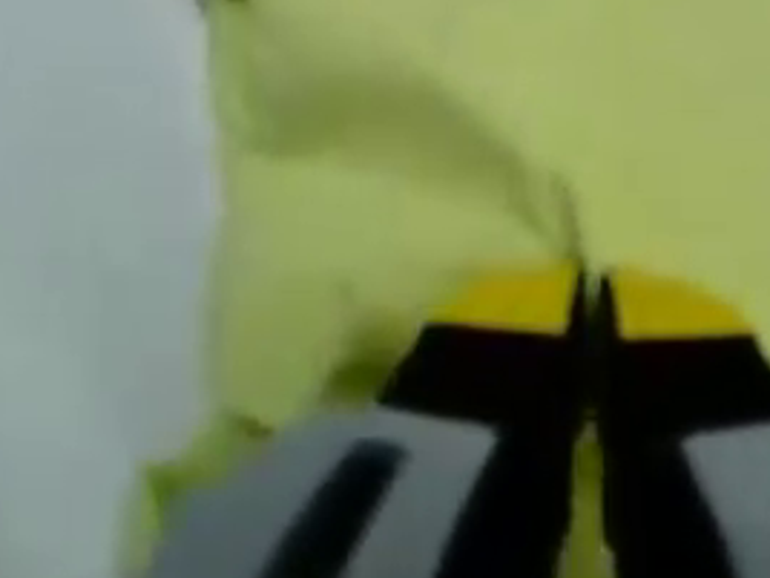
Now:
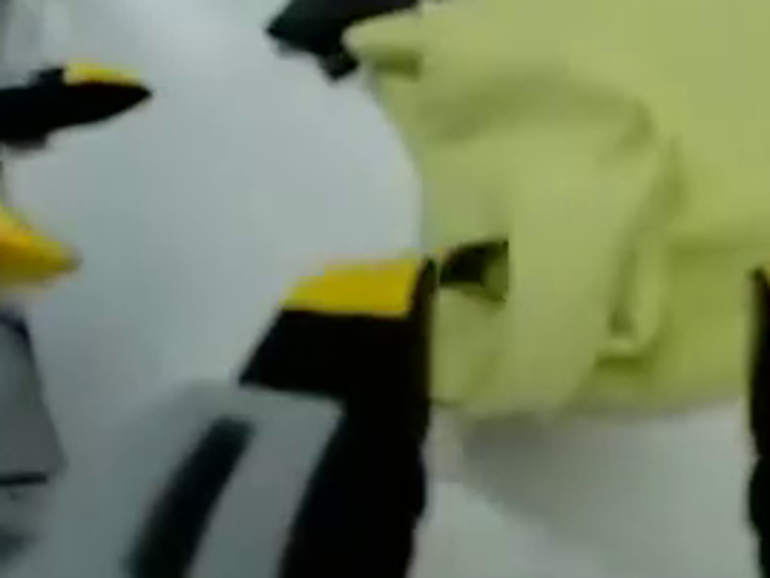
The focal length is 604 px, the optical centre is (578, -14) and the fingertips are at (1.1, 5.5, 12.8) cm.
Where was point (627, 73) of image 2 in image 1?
[567, 99]
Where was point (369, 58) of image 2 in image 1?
out of view
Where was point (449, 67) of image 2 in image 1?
[290, 8]
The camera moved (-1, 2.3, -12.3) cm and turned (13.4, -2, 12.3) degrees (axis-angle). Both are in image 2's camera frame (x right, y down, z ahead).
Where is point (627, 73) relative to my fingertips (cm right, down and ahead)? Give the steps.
Match in image 1: (567, 99)
Lens distortion: small
With the camera's turn undone = (567, 99) rotated by (-13.4, 2, -12.3) degrees = (630, 251)
Parallax in y = 251 - 73 = 178 px
Pixels from centre = 251 - (-14) = 265 px
Depth = (focal length * move down - pixels from centre * move ahead) / parallax = (604 * 2.3 - 265 * (-12.3)) / 178 = (1389.2 - (-3259.5)) / 178 = 4648.7 / 178 = 26.1 cm
Right of the camera = (x - centre x) * depth / focal length = (627 - 578) * 26.1 / 604 = 2.1 cm
Down from the camera = (y - centre y) * depth / focal length = (73 - (-14)) * 26.1 / 604 = 3.8 cm
Offset = (right, down, depth) - fingertips = (2.1, 3.8, 26.1) - (1.1, 5.5, 12.8) = (1.0, -1.7, 13.3) cm
Between the fingers? no
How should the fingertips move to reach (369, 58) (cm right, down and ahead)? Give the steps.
Match in image 1: out of view, so can't triangulate
Depth ≈ 30.9 cm
Right of the camera ≈ -11.3 cm
Down from the camera ≈ 3.9 cm
Offset = (right, down, depth) - fingertips = (-11.3, 3.9, 30.9) - (1.1, 5.5, 12.8) = (-12.4, -1.6, 18.1) cm
Between the fingers? no
